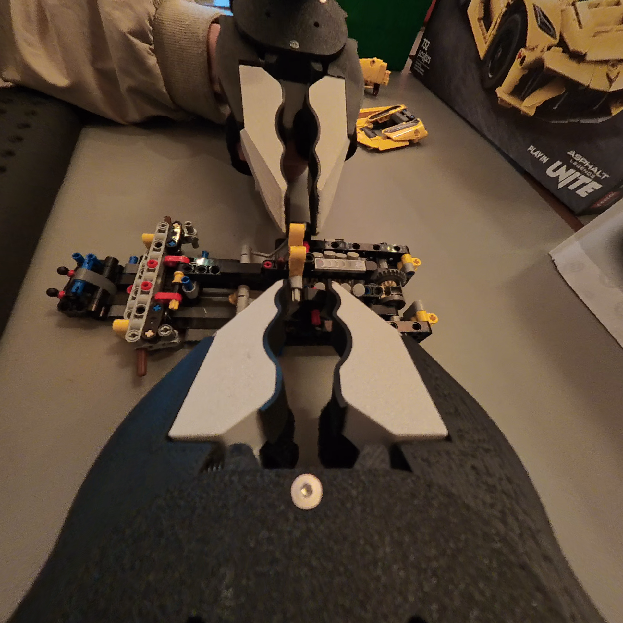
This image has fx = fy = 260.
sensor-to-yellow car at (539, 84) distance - 30.1 centimeters.
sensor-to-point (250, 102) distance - 15.5 centimeters.
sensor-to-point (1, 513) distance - 11.9 centimeters.
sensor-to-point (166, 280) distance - 16.9 centimeters.
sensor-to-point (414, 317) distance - 18.0 centimeters.
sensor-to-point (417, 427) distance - 6.5 centimeters.
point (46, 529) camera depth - 11.8 centimeters.
